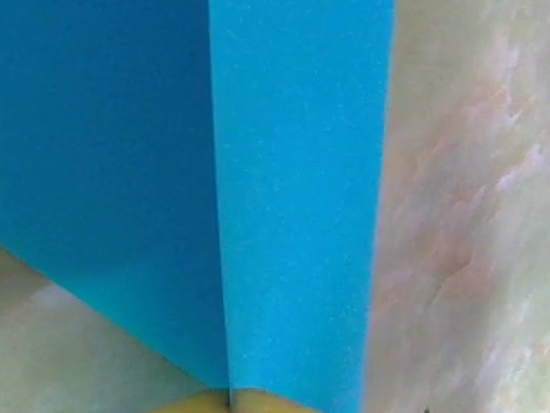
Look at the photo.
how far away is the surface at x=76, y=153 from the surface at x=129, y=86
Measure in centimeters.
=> 1.4 cm.
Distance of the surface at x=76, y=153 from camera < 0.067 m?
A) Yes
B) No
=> B) No
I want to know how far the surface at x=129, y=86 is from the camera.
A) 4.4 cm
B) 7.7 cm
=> B) 7.7 cm
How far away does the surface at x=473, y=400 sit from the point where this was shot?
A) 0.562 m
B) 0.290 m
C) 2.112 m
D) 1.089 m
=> B) 0.290 m
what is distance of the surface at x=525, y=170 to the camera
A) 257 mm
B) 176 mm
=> A) 257 mm
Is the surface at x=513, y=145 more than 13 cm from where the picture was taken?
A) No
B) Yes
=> B) Yes
